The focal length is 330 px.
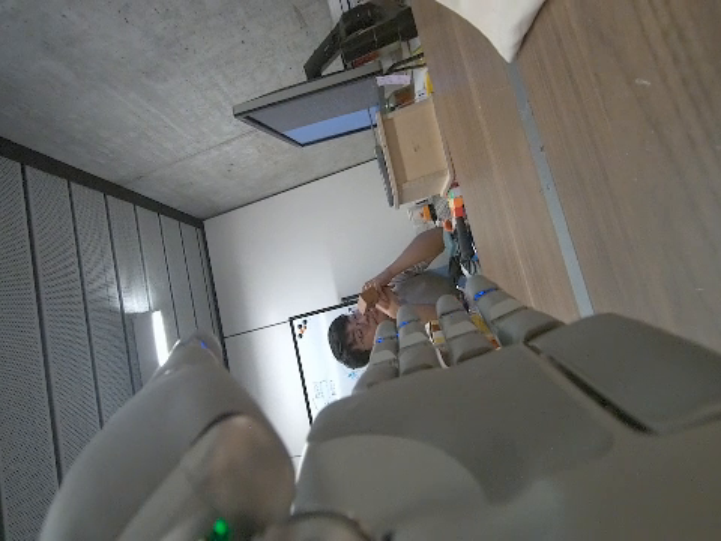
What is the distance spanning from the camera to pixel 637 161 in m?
0.17

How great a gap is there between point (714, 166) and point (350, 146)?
2.16m

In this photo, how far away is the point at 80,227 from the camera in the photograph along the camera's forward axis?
59.99 inches

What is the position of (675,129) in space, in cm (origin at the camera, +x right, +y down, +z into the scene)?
(12.3, -5.1, 14.9)

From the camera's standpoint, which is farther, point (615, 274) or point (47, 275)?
point (47, 275)

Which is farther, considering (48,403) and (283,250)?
(283,250)

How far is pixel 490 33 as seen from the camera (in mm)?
259

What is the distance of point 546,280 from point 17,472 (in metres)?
1.69

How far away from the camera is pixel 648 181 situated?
168mm

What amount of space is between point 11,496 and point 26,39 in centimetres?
138.7

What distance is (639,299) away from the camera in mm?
192

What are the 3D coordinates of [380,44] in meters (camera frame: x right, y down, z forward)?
(0.034, -0.391, 0.656)

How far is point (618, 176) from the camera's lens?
0.19 meters

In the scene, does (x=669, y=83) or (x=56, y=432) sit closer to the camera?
(x=669, y=83)

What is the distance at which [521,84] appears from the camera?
0.26 metres

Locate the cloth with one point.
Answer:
[503, 18]

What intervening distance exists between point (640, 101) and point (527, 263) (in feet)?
0.61

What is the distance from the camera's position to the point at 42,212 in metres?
1.36
